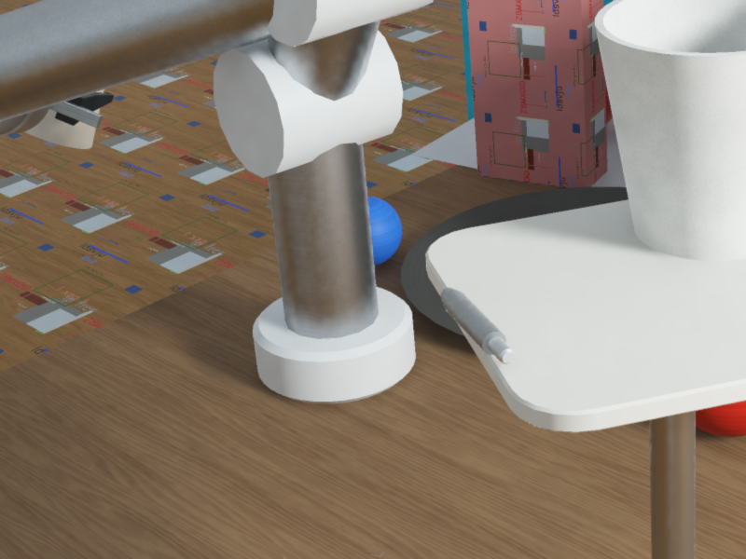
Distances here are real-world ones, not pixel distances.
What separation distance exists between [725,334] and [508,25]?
687mm

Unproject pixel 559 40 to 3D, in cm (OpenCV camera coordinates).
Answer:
(13.3, -17.1, 119.0)

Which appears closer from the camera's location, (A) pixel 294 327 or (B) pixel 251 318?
(A) pixel 294 327

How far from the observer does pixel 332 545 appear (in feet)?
2.824

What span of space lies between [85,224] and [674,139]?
2.720m

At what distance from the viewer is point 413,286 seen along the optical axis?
1.085 m

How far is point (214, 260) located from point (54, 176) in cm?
59.6

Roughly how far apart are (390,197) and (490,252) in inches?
25.11

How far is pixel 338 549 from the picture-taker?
0.857 meters

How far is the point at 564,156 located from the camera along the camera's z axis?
122.9 centimetres

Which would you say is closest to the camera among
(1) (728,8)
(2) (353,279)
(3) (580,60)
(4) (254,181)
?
(1) (728,8)

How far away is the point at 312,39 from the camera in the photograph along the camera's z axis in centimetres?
86.0

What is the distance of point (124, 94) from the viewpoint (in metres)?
3.870

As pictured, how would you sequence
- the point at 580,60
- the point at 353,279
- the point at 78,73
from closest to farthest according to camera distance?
the point at 78,73
the point at 353,279
the point at 580,60

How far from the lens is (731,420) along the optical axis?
893 millimetres

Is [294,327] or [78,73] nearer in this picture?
[78,73]

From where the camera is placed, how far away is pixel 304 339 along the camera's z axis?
3.249 feet

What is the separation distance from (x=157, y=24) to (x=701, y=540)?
1.280 feet

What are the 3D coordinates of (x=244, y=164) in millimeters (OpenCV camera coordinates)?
(-73, -66, 954)

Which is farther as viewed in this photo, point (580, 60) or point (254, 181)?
point (254, 181)

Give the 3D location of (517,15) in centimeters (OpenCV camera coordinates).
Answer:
(10.3, -19.0, 119.9)

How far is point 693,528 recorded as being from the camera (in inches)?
24.74

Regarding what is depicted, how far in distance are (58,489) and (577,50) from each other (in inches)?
19.55
